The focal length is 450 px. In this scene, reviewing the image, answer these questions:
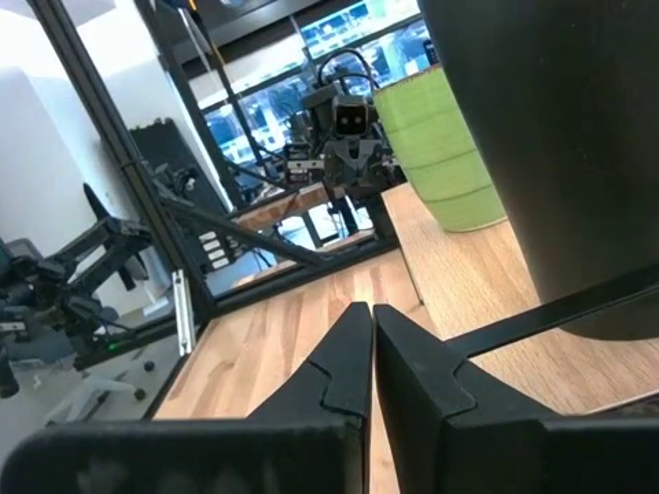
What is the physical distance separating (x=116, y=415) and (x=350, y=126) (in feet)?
9.32

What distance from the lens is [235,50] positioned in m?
5.09

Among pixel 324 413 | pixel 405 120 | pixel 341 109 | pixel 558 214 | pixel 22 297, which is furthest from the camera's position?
pixel 22 297

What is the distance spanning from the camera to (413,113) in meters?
0.27

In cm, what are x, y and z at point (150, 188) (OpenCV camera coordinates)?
(-30.7, -10.0, 77.1)

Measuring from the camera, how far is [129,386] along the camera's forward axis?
2.96 metres

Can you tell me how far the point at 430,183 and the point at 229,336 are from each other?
0.52 metres

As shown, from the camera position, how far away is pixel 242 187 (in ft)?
8.91

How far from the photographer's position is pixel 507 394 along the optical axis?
2.53 inches

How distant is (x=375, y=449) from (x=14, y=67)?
173.43 inches

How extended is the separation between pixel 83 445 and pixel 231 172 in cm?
262.1

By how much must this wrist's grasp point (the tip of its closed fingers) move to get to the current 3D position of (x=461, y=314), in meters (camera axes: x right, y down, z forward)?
(0.050, 0.013, 0.100)

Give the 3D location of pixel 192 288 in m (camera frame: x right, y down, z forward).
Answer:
(-0.247, 0.076, 0.813)

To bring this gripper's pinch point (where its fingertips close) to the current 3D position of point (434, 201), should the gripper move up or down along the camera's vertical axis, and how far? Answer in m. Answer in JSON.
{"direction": "up", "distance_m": 0.050}

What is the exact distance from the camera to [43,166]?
12.352 feet

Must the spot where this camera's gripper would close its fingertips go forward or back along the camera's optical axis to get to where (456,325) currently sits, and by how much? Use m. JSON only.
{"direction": "forward", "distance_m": 0.094}

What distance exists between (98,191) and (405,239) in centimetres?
415.1

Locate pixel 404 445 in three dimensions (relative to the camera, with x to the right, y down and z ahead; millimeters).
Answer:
(14, 36, 80)

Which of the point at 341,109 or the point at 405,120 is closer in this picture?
the point at 405,120

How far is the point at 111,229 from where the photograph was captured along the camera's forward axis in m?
0.81

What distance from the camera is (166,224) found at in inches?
30.85

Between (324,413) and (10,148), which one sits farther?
(10,148)

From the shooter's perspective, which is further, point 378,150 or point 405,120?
point 378,150

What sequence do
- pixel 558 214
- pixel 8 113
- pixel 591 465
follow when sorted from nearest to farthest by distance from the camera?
pixel 591 465, pixel 558 214, pixel 8 113

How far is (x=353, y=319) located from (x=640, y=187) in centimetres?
10.6

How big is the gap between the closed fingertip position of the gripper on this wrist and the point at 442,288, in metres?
0.14

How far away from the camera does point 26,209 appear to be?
3.88 m
